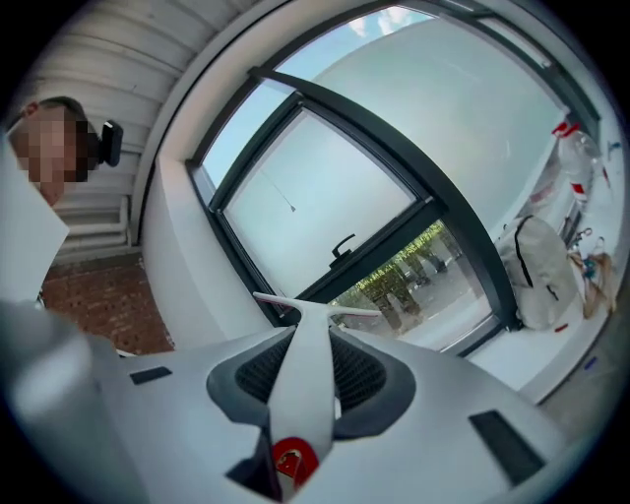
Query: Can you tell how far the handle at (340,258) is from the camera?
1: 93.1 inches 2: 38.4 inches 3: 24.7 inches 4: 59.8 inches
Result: 3
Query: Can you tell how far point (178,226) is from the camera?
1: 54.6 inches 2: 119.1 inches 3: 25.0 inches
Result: 3
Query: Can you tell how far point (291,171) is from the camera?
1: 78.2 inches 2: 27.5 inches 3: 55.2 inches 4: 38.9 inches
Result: 2
